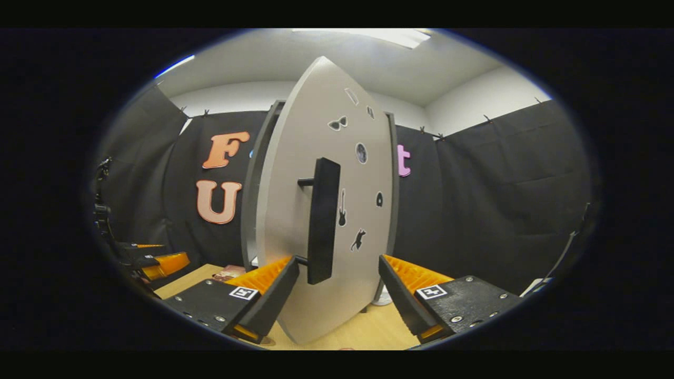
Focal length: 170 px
Query: How much is the distance from the surface at [403, 80] to the surface at [425, 111]? Answer in meters. Leave out the unit.
Result: 0.783
Query: Find out if the surface at [236, 296] is farther than 0.03 meters from the camera
Yes or no?
Result: yes
Query: quick check: the surface at [206, 265] or the surface at [409, 100] closer to cam?
Result: surface at [206, 265]
Query: How far off is the surface at [425, 111] from whoever took this picture? Answer in meters. Leave out the unit.
Result: 2.191
Query: What distance separates the surface at [444, 202] from the surface at [413, 210]? Answer in meters. Leave out the unit.
Result: 0.290
